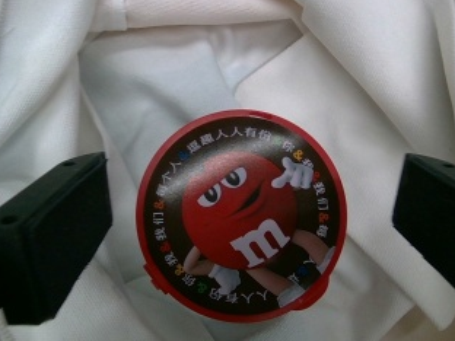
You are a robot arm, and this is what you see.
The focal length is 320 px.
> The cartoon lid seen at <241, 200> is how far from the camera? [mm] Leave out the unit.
94
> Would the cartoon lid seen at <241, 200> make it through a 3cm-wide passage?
no
